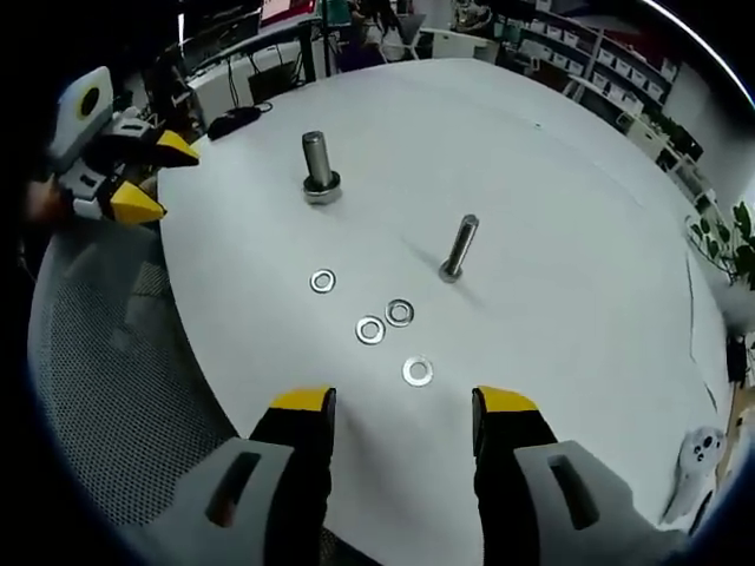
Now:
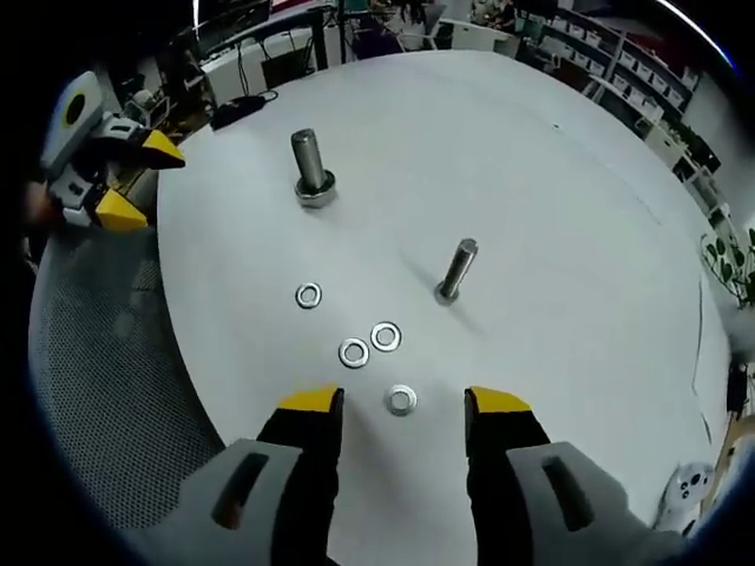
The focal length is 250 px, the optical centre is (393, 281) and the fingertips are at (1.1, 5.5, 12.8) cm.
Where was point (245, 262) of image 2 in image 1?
[257, 255]
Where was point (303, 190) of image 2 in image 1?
[311, 187]
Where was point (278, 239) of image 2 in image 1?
[289, 233]
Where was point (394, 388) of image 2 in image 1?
[411, 361]
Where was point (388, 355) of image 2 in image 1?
[402, 330]
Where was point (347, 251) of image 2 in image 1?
[356, 241]
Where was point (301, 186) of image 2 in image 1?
[309, 184]
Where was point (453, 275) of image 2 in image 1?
[457, 251]
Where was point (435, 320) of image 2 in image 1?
[442, 297]
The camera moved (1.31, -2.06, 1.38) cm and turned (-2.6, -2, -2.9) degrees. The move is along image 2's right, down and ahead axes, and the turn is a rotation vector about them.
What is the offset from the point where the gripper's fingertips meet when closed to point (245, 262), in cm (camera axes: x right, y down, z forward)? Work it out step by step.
In image 1: (257, 255)
Lens distortion: large, but it mostly cancels out here
With the camera's turn undone = (257, 255) rotated by (2.6, 2, 2.9) degrees = (269, 237)
Shift in y = 237 − 262 = -25 px
Pixels from centre = 237 − 281 = -44 px
Depth = (focal length × move down − pixels from centre × move ahead) ÷ shift = (250 × (-2.06) − (-44) × 1.38) ÷ (-25) = (-515 − (-60.72)) ÷ (-25) = -454.28 ÷ (-25) = 18.2 cm
Right of the camera ≈ -12.3 cm
Down from the camera ≈ -1.6 cm
From the fingertips = (right, down, depth) − fingertips = (-12.3, -1.6, 18.2) − (1.1, 5.5, 12.8) = (-13.4, -7.1, 5.4) cm
Would closing now pinch that exact spot? no
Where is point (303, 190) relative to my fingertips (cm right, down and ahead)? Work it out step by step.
In image 1: (311, 187)
Lens distortion: small
With the camera's turn undone = (311, 187) rotated by (2.6, 2, 2.9) degrees = (324, 171)
Shift in x = 324 − 303 = 21 px
Pixels from centre = 324 − 393 = -69 px
Depth = (focal length × move right − pixels from centre × move ahead) ÷ shift = (250 × 1.31 − (-69) × 1.38) ÷ 21 = (327.5 − (-95.22)) ÷ 21 = 422.72 ÷ 21 = 20.1 cm
Right of the camera ≈ -8.0 cm
Down from the camera ≈ -8.1 cm
From the fingertips = (right, down, depth) − fingertips = (-8.0, -8.1, 20.1) − (1.1, 5.5, 12.8) = (-9.1, -13.6, 7.3) cm
Would closing now pinch that exact spot? no
